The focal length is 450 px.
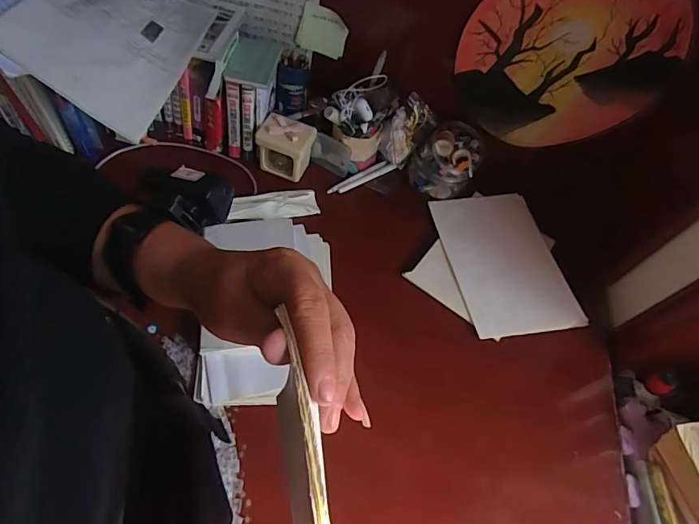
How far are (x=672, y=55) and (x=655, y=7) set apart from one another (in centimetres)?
8.2

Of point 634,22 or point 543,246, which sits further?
point 543,246

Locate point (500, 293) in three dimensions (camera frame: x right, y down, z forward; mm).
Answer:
(241, 49, 748)

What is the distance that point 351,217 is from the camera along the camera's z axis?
0.81 metres

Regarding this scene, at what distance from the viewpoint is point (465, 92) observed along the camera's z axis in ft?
2.68

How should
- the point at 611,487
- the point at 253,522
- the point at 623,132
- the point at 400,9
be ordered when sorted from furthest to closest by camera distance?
1. the point at 400,9
2. the point at 623,132
3. the point at 611,487
4. the point at 253,522

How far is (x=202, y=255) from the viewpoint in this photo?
11.27 inches

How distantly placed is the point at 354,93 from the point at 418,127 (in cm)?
14.2

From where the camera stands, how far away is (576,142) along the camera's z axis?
0.83 m

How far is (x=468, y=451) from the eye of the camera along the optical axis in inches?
24.80

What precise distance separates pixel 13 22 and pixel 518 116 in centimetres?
78.2

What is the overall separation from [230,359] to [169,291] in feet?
1.18

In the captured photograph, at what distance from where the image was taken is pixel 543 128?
0.83 metres

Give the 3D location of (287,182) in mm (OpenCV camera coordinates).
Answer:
(-116, -150, 832)

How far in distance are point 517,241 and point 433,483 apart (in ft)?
1.39

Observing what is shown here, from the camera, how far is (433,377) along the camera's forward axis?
672 mm

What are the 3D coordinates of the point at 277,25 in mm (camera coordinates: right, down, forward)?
(-126, -414, 762)

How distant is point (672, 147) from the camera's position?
2.428 ft

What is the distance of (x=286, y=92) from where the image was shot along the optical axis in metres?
0.80

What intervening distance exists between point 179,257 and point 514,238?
66.0cm

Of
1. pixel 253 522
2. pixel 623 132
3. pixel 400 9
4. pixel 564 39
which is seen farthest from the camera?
pixel 400 9

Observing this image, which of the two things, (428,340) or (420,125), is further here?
(420,125)

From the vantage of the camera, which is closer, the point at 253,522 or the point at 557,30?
the point at 253,522
